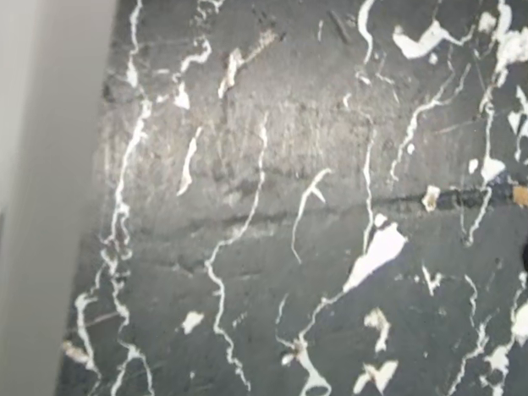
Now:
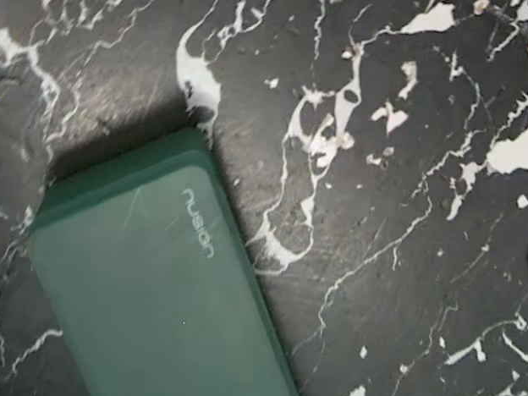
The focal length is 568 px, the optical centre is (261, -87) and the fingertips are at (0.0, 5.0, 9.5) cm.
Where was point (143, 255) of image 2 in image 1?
out of view
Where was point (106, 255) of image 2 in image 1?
out of view
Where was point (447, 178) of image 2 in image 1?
[475, 382]
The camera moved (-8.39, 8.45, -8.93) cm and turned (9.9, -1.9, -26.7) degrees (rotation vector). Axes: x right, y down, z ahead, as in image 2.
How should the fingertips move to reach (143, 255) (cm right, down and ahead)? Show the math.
Same point in image 1: out of view, so can't triangulate
Depth by eye ≈ 20.4 cm
Right of the camera ≈ -4.2 cm
Down from the camera ≈ 11.5 cm
From the fingertips = (right, down, depth) − fingertips = (-4.2, 11.5, 20.4) − (0.0, 5.0, 9.5) = (-4.2, 6.5, 10.9) cm
Between the fingers? no
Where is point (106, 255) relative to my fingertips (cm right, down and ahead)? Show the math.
Same point in image 1: out of view, so can't triangulate
Depth by eye ≈ 20.2 cm
Right of the camera ≈ -5.5 cm
Down from the camera ≈ 11.4 cm
From the fingertips = (right, down, depth) − fingertips = (-5.5, 11.4, 20.2) − (0.0, 5.0, 9.5) = (-5.5, 6.4, 10.7) cm
Between the fingers? no
